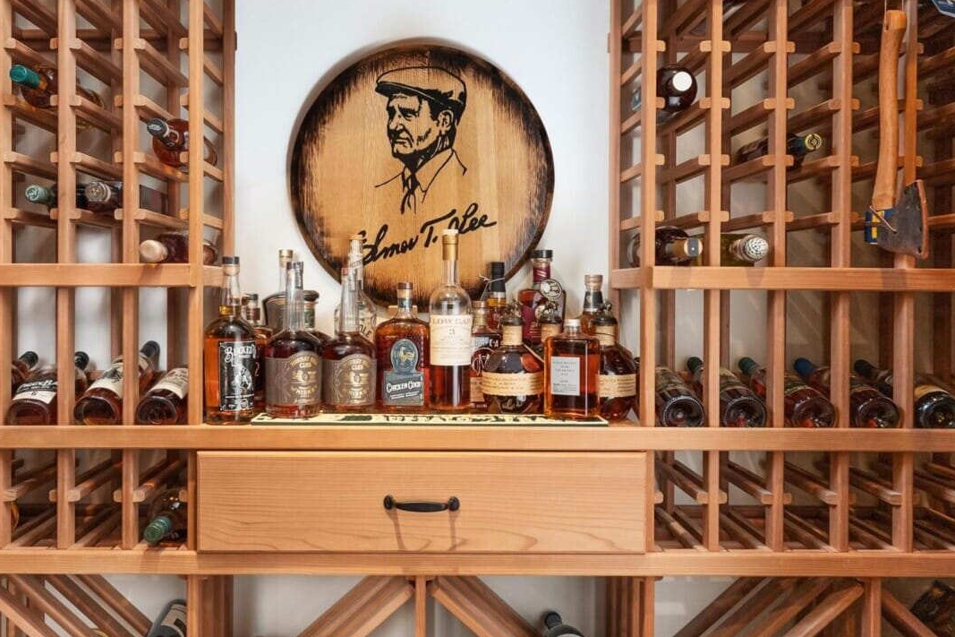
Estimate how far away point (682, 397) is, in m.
1.253
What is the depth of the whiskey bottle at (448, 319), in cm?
131.6
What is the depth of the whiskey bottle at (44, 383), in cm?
124.8
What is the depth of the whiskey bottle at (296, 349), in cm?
127.1
